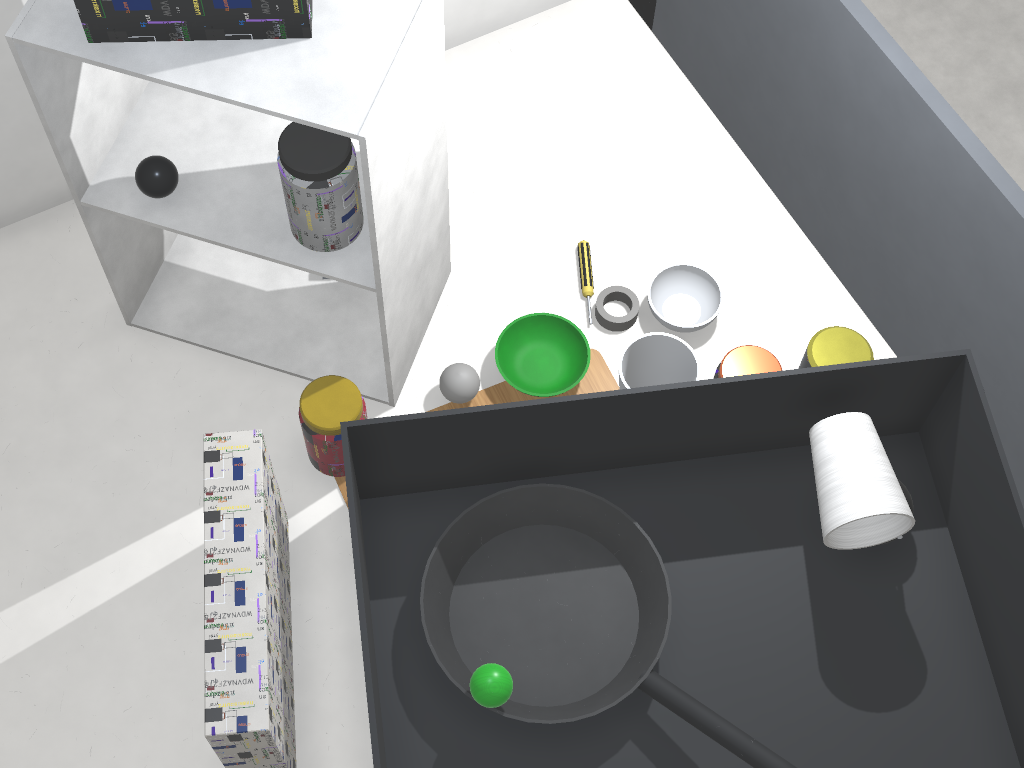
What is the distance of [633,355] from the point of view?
1.456 m

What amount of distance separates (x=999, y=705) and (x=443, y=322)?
2.251 feet

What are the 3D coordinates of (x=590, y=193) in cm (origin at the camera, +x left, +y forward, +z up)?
(-9.0, 166.0, 21.9)

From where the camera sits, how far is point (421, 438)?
4.476 ft

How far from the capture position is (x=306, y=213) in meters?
1.279

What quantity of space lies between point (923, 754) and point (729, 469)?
335 mm

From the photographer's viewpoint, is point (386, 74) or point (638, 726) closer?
point (386, 74)

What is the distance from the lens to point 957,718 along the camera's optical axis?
1376mm

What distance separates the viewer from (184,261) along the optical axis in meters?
1.597

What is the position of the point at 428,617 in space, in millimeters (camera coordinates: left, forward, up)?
(79, 1371, -222)

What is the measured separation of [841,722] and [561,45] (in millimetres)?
869

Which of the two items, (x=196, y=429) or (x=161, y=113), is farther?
(x=196, y=429)

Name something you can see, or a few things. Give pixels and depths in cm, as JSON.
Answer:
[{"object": "jar", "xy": [326, 418], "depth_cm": 139.2}]

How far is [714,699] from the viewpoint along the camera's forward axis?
138.0 centimetres

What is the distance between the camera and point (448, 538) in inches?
55.46

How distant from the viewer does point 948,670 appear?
1.398 meters

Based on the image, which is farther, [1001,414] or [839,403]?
[1001,414]

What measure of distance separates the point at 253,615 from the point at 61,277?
57.4 centimetres
